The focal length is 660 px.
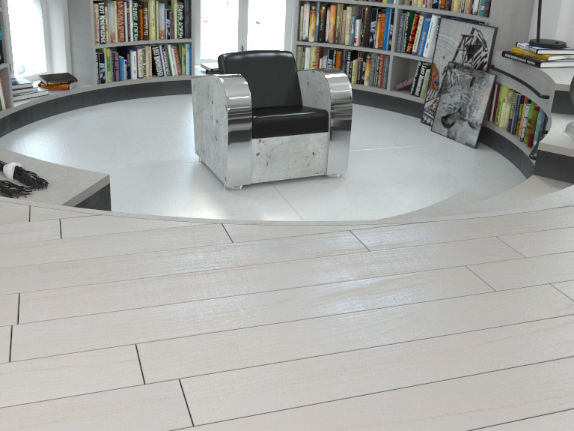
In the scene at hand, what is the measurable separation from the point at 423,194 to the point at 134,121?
7.90 feet

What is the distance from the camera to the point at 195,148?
4.41 metres

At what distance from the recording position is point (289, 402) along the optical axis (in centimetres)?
123

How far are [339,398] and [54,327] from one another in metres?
0.61

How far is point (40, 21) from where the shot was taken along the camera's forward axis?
49.4 ft

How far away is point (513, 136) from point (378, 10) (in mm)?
1741

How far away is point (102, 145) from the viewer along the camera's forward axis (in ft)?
15.1

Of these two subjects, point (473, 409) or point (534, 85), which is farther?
point (534, 85)

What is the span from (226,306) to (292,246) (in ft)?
1.13

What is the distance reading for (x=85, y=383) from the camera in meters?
1.24

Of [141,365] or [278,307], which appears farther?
[278,307]

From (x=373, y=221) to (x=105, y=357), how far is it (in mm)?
937

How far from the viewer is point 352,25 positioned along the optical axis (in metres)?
5.75

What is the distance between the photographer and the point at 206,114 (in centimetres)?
411

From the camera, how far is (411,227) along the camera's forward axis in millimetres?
1953

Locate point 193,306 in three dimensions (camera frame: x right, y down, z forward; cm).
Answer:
(-21, 20, 150)

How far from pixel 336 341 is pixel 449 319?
0.28 metres

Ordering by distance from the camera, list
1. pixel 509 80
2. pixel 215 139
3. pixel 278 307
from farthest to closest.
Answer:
pixel 509 80 > pixel 215 139 > pixel 278 307

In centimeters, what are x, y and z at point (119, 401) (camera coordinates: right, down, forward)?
(-30, 33, 121)

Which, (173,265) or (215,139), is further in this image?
(215,139)

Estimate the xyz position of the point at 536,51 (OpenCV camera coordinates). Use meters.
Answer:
(1.60, -1.05, 4.29)

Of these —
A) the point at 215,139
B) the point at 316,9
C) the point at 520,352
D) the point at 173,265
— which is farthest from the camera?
the point at 316,9

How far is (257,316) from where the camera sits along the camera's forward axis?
1482mm
